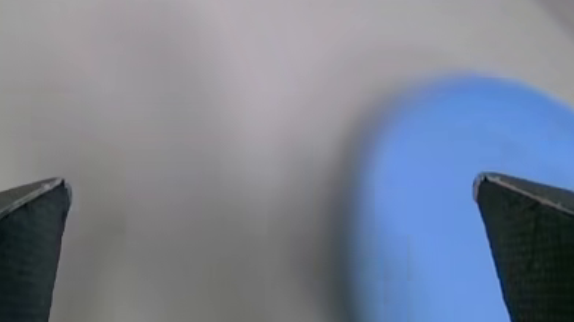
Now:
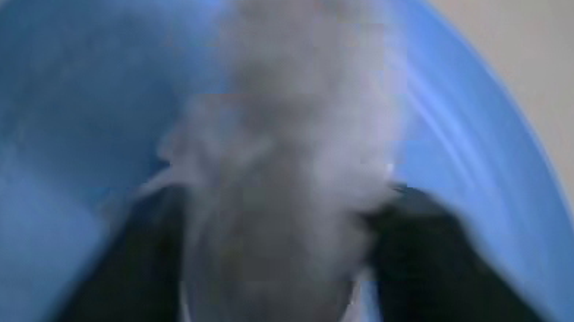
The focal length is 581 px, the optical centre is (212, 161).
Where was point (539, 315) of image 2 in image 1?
on the gripper
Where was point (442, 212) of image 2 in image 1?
on the gripper
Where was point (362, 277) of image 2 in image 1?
on the gripper
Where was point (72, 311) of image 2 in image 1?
on the gripper
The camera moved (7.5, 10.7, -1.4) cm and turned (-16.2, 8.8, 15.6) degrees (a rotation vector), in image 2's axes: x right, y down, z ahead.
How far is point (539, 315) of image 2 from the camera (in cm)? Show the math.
Same point in image 1: it moves with the camera, so can't triangulate
Depth by eye ≈ 6.7 cm
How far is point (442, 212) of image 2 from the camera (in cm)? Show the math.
Same point in image 1: it moves with the camera, so can't triangulate
Depth by eye ≈ 8.0 cm
